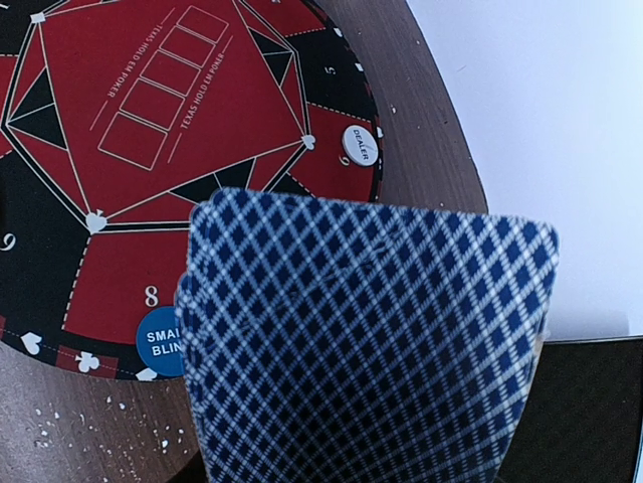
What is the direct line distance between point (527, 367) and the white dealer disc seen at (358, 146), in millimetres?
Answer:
329mm
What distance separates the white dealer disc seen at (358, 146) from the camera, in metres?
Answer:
0.352m
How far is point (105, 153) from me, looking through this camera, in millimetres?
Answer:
207mm
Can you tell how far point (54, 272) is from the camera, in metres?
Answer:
0.173m
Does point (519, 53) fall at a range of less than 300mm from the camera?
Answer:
no
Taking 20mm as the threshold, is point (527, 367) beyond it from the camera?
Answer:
yes
